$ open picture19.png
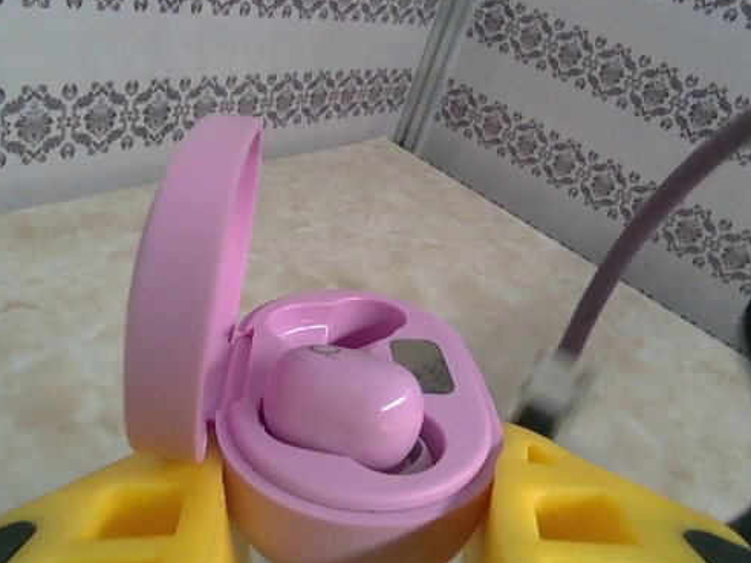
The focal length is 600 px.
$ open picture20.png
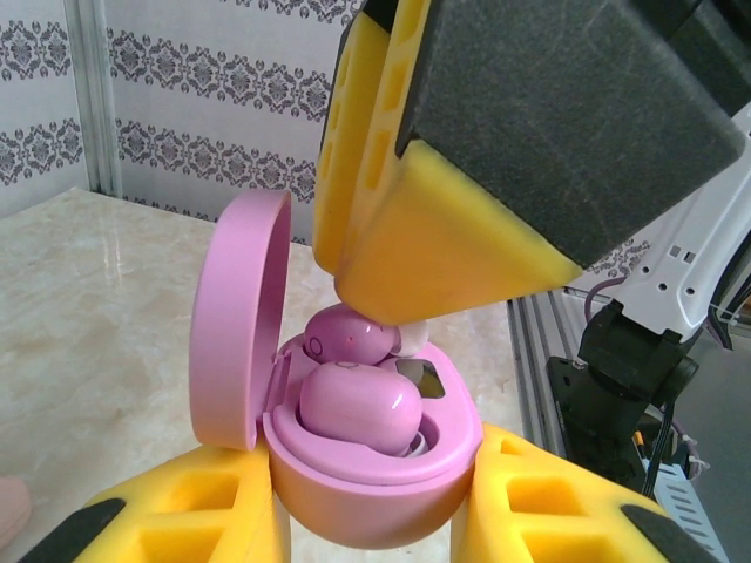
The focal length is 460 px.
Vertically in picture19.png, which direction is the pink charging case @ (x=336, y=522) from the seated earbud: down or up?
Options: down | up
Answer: down
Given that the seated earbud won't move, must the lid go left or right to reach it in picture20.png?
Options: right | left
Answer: right
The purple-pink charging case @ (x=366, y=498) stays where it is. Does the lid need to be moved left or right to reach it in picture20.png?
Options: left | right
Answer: right
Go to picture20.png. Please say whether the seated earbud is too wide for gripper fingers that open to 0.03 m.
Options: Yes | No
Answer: No
